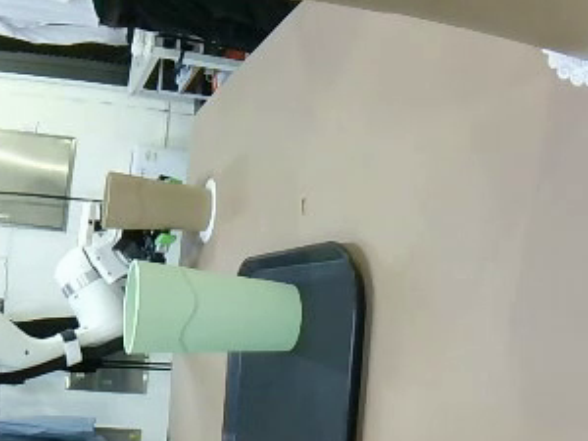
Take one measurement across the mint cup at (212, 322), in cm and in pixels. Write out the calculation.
Actual size: about 7.1 cm
Edge pixels: (212, 273), (212, 351)
Size in pixels = 351 - 273 = 78 px
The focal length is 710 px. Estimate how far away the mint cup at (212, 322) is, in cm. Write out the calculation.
Distance = focal length * actual size / size in pixels = 710 * 7.1 / 78 = 64.6 cm
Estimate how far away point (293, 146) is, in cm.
72.4
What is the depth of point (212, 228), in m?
1.028
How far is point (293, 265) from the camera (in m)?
0.681
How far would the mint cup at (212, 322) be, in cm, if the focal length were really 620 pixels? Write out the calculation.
Distance = focal length * actual size / size in pixels = 620 * 7.1 / 78 = 56.4 cm
